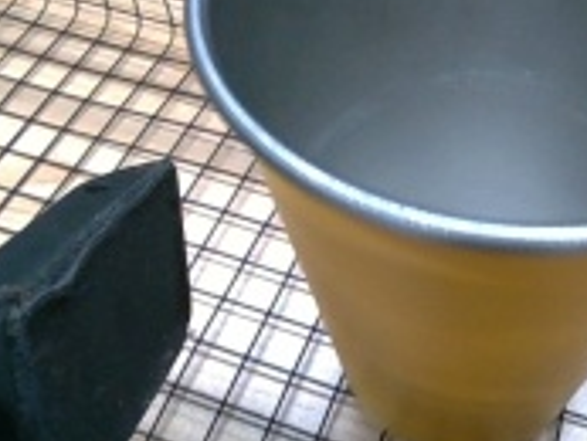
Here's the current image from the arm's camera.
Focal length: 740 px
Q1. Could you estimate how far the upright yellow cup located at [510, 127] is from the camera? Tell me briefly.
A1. The upright yellow cup located at [510, 127] has a depth from the camera of 15.3cm.

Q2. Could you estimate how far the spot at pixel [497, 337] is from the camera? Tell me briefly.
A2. The spot at pixel [497, 337] has a depth from the camera of 9.6cm.

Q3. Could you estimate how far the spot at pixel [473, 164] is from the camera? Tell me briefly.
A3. The spot at pixel [473, 164] has a depth from the camera of 15.6cm.

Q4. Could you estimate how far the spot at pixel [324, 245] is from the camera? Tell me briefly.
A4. The spot at pixel [324, 245] has a depth from the camera of 9.5cm.

